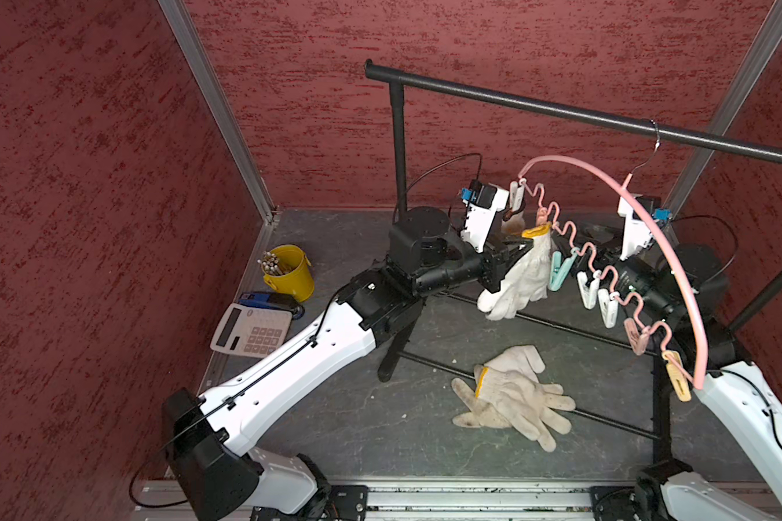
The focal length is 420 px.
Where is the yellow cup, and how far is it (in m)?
(285, 268), 0.944 m
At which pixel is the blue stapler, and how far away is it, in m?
(276, 301), 0.977 m
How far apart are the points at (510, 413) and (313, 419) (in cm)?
40.0
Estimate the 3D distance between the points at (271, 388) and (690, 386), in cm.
49.1
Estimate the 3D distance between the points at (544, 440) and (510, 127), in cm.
71.3
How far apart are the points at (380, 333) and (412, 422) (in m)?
0.434
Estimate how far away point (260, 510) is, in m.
0.747
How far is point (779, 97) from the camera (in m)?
0.860
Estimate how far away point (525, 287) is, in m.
0.728
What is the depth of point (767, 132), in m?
0.891
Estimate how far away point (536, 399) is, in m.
0.858
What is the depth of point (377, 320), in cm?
48.4
